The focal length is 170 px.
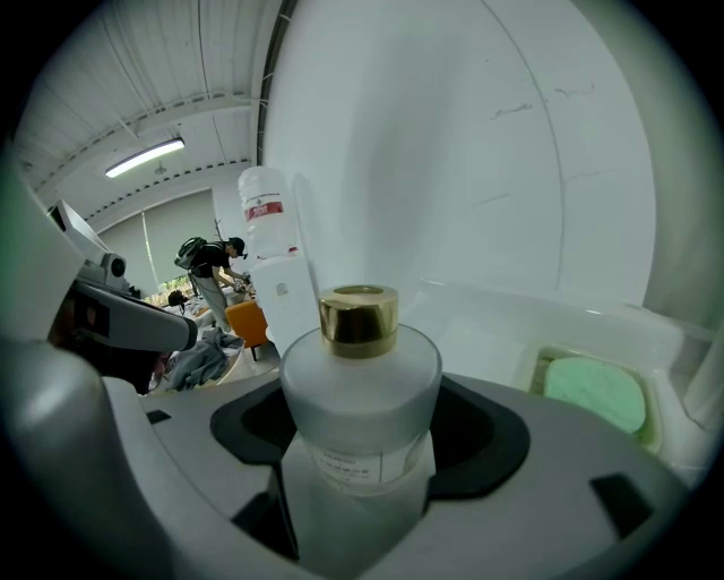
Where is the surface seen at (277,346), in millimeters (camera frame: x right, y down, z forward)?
(-489, 329, 893)

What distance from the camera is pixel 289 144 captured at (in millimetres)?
756

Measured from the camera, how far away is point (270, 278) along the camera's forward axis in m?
0.788

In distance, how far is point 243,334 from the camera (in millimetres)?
1311

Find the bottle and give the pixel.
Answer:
(360, 386)

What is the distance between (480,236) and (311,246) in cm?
73.7

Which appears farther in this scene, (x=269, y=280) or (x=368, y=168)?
(x=269, y=280)

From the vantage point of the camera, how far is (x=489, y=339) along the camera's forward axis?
5.75 inches

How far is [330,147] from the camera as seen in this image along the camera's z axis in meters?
0.400

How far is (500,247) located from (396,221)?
6.95 inches

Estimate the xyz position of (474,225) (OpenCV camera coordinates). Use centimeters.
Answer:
(13.5, -7.6, 17.8)

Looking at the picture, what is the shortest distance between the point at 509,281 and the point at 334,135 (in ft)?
1.697

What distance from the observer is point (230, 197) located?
2.635 metres

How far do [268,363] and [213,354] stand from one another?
84.7 centimetres

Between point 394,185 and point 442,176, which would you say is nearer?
point 442,176

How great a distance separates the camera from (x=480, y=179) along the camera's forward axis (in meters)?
0.153

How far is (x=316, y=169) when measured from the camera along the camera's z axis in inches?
20.50

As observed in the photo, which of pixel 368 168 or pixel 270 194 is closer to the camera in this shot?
pixel 368 168
